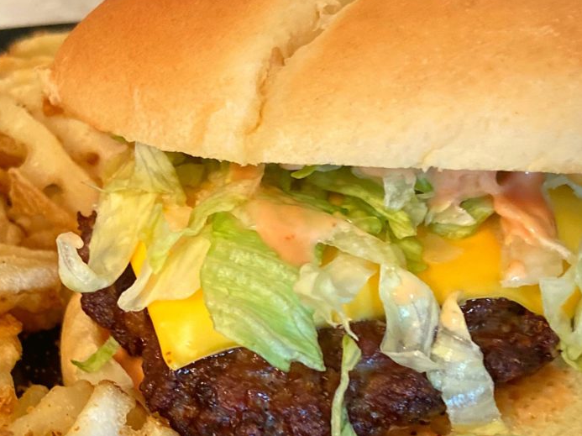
**What's the depth to the yellow cheese? Give it in cm.**
25.9

**Checking: how far is the waffle fry at column 35, row 143 from the beef patty at column 306, row 392? Give it in cm.**
10.4

**Identify whichever of the waffle fry at column 35, row 143 and the beef patty lies farther from the camera.**
waffle fry

